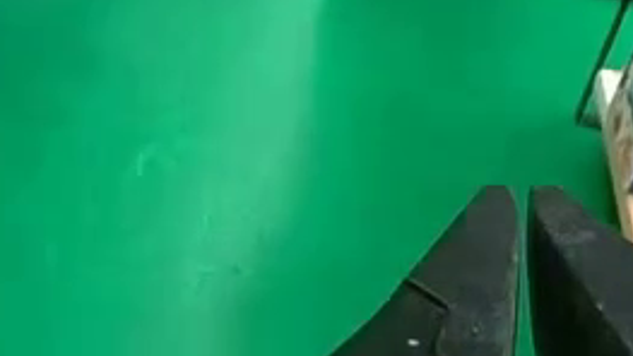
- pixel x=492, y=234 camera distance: 0.09 metres
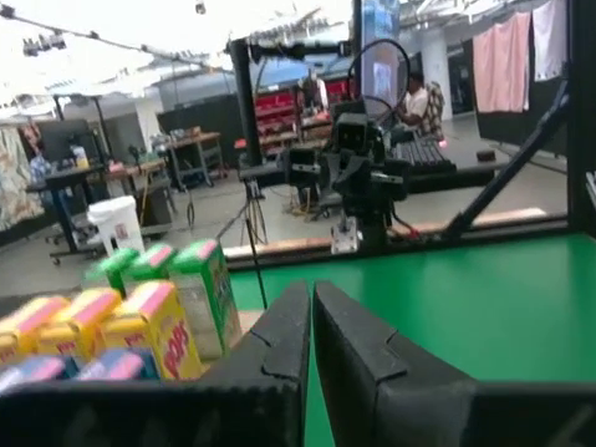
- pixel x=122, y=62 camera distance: 5.06 metres
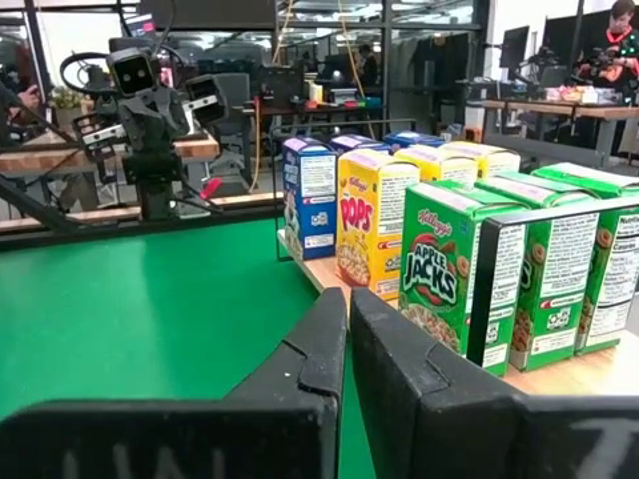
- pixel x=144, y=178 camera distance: 0.69 metres
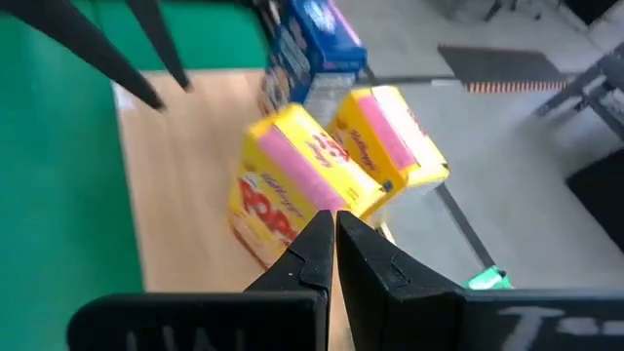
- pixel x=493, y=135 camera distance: 1.99 metres
